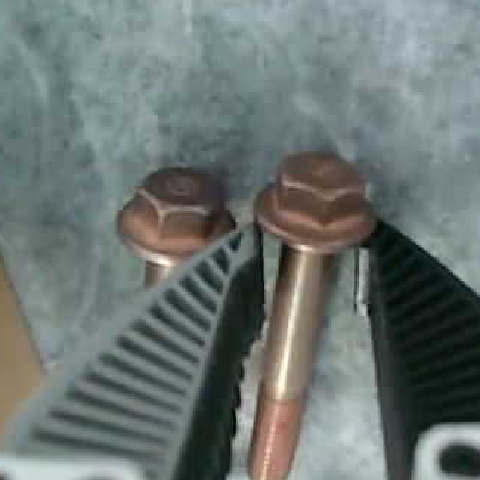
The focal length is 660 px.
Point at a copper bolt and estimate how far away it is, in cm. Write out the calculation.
Pixel: (176, 213)
Edges: (128, 245), (218, 183)
Span in pixels = sqrt((218 - 128)^2 + (245 - 183)^2) = 109 px
Real span ≈ 2.0 cm
Depth = focal length * real span / span in pixels = 660 * 2.0 / 109 = 12.1 cm
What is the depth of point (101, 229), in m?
0.141
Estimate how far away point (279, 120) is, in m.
0.123
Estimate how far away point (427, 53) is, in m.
0.114
